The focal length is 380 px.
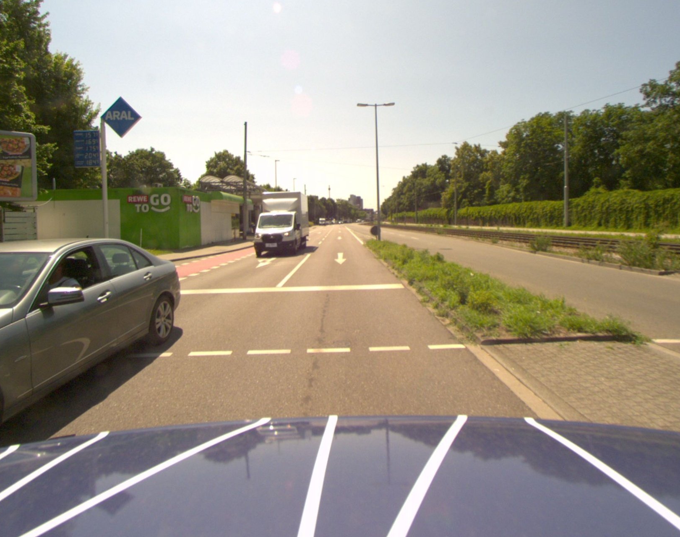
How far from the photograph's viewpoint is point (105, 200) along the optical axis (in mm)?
19012

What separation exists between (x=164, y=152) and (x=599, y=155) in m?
69.4

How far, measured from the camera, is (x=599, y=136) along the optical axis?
4120cm

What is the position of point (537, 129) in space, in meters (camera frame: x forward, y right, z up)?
(46.44, 24.67, 17.34)

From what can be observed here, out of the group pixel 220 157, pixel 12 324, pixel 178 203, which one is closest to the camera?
pixel 12 324

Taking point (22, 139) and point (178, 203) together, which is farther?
point (178, 203)

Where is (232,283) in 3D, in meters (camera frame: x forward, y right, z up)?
(10.80, -3.02, -0.40)

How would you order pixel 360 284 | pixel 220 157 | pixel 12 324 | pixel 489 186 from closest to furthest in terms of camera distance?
pixel 12 324, pixel 360 284, pixel 489 186, pixel 220 157

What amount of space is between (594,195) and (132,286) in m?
37.0

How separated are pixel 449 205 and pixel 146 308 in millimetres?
72359

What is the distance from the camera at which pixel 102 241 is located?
2278 centimetres

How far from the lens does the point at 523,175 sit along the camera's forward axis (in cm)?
4719

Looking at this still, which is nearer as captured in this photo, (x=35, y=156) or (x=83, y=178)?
(x=35, y=156)

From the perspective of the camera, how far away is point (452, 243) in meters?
23.6

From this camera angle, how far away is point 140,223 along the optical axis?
22.6 metres

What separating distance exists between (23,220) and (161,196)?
6.91m

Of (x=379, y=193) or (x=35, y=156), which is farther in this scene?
(x=379, y=193)

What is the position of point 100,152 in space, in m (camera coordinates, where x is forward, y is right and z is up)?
(18.71, -12.21, 5.93)

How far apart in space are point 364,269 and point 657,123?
33.5 metres

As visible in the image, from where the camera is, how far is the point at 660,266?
32.2 ft

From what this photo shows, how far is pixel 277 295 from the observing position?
8785mm

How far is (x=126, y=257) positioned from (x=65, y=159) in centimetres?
3523

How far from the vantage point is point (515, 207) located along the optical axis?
149ft
